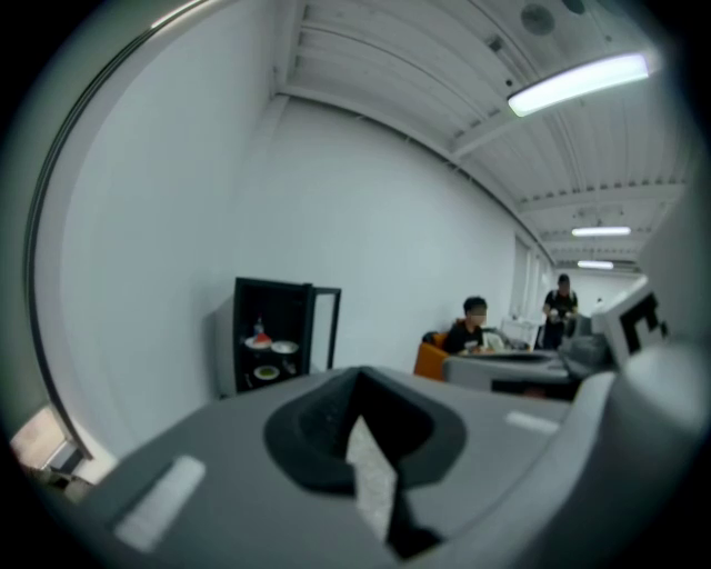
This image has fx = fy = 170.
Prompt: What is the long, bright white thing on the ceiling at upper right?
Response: A ceiling light

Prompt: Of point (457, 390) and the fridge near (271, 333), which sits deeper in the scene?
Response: the fridge near (271, 333)

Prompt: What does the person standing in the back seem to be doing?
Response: Handling something in their hands

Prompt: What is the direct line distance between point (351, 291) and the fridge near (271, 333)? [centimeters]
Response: approximately 67 cm

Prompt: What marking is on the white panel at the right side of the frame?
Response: It has a blocky black-and-white pattern, like part of a fiducial marker.

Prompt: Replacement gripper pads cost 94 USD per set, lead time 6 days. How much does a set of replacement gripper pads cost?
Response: A set of replacement gripper pads costs 94 USD.

